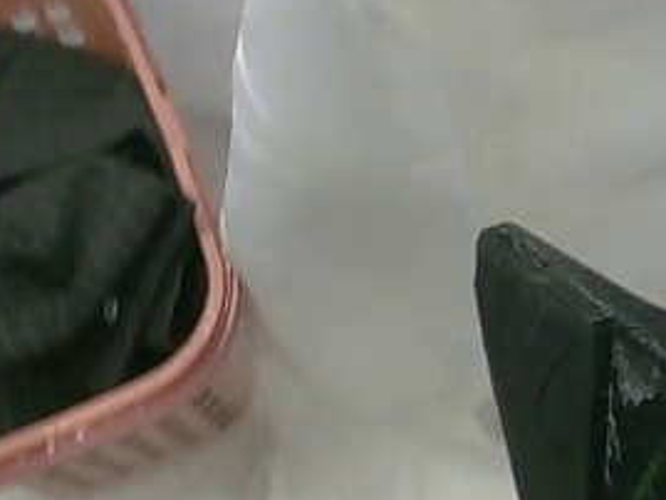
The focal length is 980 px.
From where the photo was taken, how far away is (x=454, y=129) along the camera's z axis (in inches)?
11.58

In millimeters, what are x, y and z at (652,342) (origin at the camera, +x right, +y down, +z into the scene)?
(31, 9, 101)

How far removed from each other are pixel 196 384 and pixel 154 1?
0.42 metres

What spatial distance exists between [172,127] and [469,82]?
258mm

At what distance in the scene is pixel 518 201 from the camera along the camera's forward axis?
0.34m

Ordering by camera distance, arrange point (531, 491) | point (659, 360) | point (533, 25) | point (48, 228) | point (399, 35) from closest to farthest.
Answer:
point (659, 360) < point (531, 491) < point (399, 35) < point (533, 25) < point (48, 228)

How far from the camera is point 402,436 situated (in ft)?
1.95

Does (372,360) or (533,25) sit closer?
(533,25)

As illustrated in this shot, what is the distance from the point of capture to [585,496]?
4.45 inches

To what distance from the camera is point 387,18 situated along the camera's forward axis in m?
0.25

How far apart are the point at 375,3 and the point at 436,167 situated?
0.245 feet

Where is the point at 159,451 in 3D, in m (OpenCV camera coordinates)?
(-0.101, 0.116, 0.571)

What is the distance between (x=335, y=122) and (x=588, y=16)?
0.255ft

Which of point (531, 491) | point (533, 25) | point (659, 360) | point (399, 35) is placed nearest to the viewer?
point (659, 360)

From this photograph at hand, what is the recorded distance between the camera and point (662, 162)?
325 millimetres

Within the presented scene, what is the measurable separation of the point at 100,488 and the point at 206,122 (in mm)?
270

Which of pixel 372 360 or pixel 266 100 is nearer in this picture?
pixel 266 100

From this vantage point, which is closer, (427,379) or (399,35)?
(399,35)

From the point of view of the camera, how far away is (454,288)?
0.38 meters

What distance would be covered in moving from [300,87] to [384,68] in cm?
3.0

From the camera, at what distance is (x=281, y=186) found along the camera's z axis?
0.34 m

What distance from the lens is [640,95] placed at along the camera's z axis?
1.003 feet

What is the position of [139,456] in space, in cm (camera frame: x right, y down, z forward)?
(-11.0, 11.6, 55.6)
